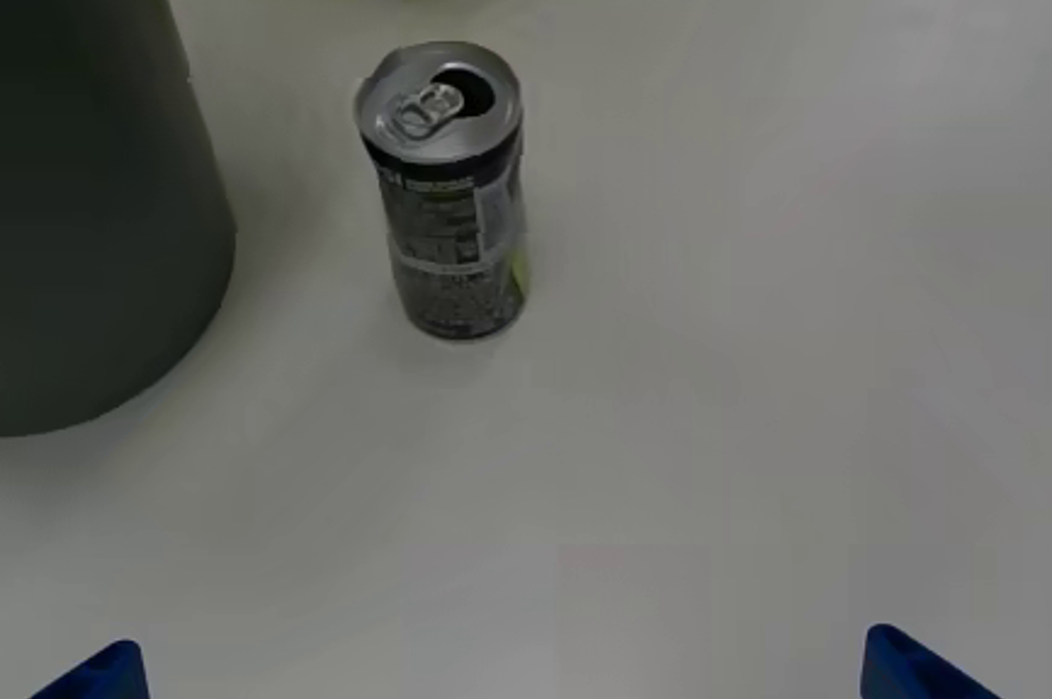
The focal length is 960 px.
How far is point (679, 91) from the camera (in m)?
0.434
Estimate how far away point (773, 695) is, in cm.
30.6
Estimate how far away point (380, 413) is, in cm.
36.0
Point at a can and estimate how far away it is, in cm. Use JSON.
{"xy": [445, 149], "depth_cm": 28.8}
